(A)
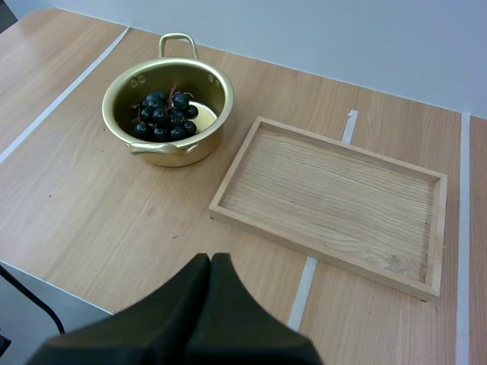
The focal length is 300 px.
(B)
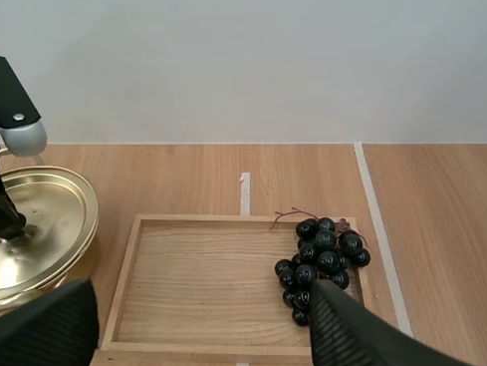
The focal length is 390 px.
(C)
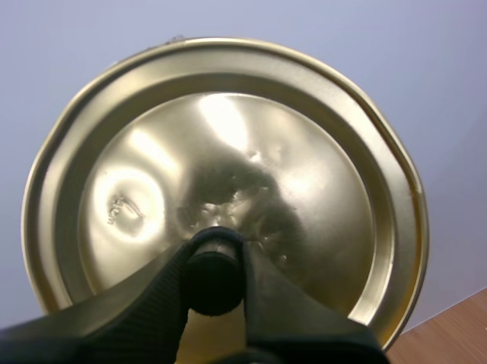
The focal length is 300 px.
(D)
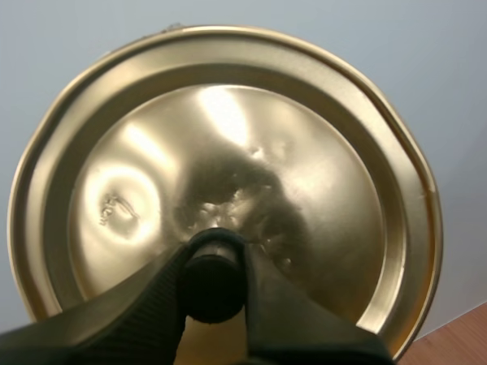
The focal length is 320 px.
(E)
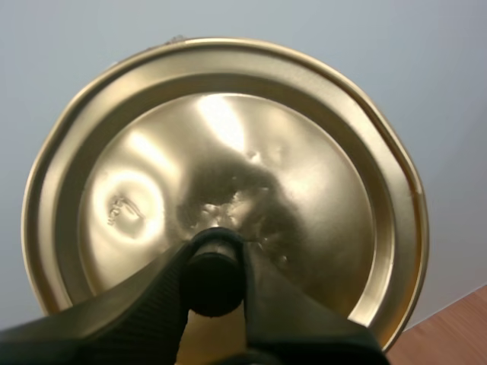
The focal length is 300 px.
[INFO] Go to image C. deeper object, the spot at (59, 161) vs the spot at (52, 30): the spot at (52, 30)
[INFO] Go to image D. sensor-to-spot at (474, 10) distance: 35 centimeters
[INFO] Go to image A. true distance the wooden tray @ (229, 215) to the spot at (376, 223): 18 centimeters
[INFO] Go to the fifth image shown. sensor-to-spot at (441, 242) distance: 50 centimeters
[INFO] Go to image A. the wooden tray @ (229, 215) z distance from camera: 35 centimeters
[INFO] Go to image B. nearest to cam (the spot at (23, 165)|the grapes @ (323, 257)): the grapes @ (323, 257)
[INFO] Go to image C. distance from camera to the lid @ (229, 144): 16 centimeters
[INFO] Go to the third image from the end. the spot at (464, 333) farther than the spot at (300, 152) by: 39 centimeters
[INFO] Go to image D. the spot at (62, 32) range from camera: 29 centimeters
